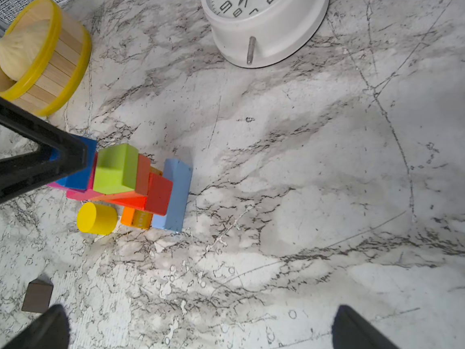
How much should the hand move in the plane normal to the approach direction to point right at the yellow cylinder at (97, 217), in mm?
105 mm left and 83 mm down
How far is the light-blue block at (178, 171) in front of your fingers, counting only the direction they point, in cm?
16.1 cm
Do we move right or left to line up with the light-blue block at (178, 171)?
left
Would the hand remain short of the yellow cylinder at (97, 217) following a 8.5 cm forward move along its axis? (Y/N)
Y
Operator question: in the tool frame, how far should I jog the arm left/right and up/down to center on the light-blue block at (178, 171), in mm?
19 mm left and 29 mm down
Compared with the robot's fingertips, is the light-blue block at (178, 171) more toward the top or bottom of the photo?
top
